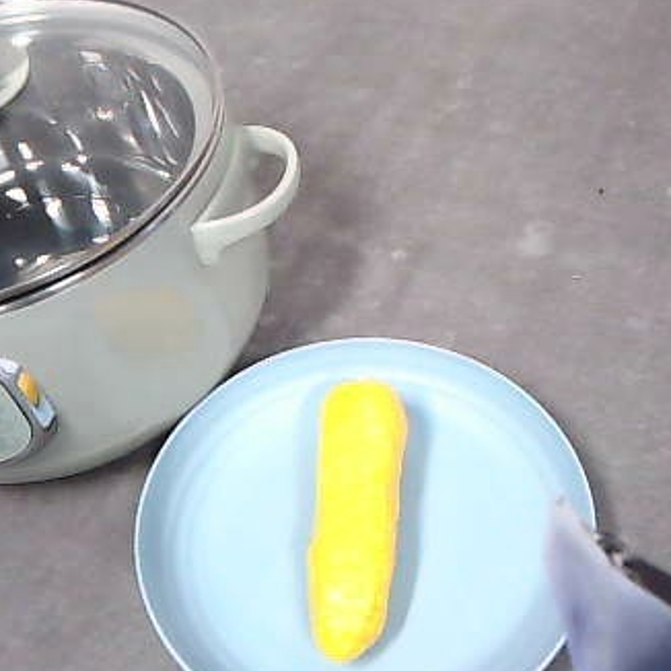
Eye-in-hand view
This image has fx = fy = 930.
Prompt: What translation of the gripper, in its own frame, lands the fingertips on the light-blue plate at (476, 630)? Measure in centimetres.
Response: right 9.7 cm, down 16.9 cm, forward 20.3 cm

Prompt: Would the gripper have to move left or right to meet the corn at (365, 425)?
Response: right

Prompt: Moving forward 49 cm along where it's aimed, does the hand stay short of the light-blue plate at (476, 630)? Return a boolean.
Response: false

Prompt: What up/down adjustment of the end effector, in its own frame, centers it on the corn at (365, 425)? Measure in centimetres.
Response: down 10.2 cm

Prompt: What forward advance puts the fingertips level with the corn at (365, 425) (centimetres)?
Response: 26.0 cm

